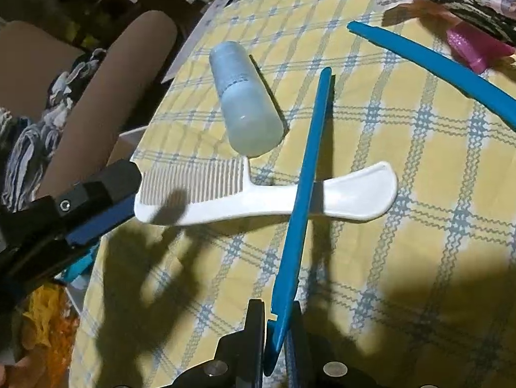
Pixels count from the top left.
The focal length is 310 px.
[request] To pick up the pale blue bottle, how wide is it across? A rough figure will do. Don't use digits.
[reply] Thirty-four millimetres.
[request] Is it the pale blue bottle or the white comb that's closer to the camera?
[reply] The white comb.
